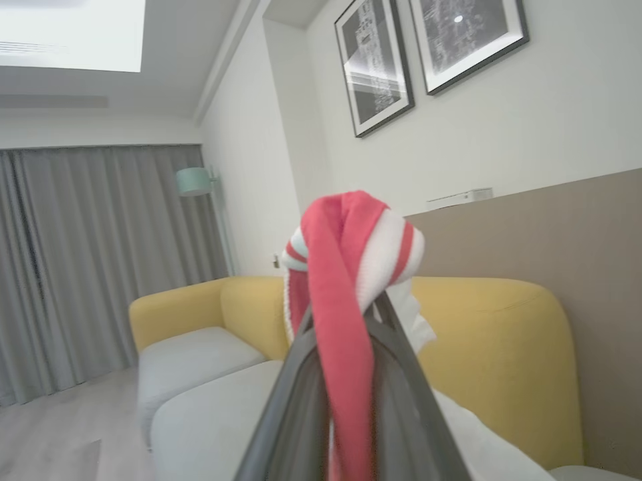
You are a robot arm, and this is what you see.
- Say whether point column 99, row 423 is located less than 4 feet from the camera that shot this. Answer yes or no.
- No.
- Say whether point column 269, row 243 is located less than 5.4 feet from the camera that shot this. Answer yes or no.
- No.
- Say whether point column 210, row 380 is located less than 2.3 feet from the camera that shot this. Answer yes or no.
- No.
